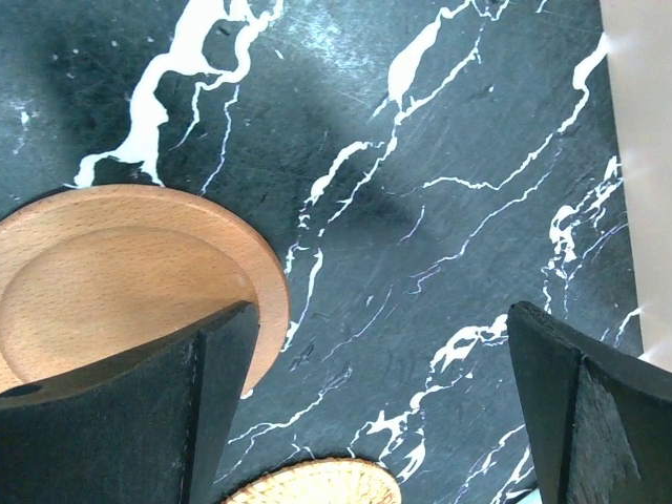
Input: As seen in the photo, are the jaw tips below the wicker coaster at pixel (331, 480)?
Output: No.
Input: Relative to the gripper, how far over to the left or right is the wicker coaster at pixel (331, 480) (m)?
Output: To line the gripper up with the wicker coaster at pixel (331, 480), it needs to move 0.026 meters left.
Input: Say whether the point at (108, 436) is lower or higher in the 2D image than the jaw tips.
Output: The point at (108, 436) is lower in the 2D image.
